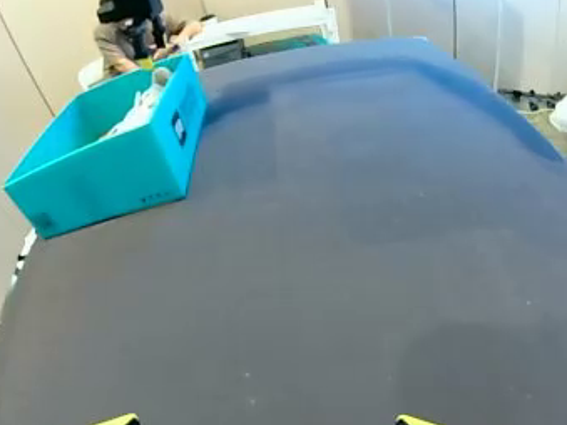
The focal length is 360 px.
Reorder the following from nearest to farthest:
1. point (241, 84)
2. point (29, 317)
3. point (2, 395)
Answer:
point (2, 395), point (29, 317), point (241, 84)

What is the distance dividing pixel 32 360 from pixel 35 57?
240.1cm

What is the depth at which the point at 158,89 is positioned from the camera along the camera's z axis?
624mm

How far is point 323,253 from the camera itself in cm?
40.3

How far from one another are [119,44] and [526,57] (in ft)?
8.547

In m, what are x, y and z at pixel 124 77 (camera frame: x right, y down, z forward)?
(-0.358, -0.331, 0.728)

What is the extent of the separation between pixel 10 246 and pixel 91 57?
4.452 feet

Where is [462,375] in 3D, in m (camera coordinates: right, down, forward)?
(0.166, 0.139, 0.267)

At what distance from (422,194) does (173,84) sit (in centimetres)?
43.9

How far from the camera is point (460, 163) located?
1.603ft

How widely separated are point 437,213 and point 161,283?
0.357 m

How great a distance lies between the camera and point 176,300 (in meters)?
0.390

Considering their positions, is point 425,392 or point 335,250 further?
point 335,250

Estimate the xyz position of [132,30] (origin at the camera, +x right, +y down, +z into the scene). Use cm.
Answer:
(-25.9, -34.2, 53.9)

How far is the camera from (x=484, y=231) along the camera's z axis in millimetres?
385

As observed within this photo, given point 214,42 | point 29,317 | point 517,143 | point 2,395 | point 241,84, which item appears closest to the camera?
point 2,395

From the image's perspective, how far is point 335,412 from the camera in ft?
0.873

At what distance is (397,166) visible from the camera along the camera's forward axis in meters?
0.501

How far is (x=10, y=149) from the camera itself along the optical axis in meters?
1.725

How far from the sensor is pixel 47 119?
6.818ft

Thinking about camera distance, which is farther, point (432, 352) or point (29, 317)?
point (29, 317)

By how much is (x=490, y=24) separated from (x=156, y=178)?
2376 mm

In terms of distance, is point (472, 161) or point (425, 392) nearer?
point (425, 392)
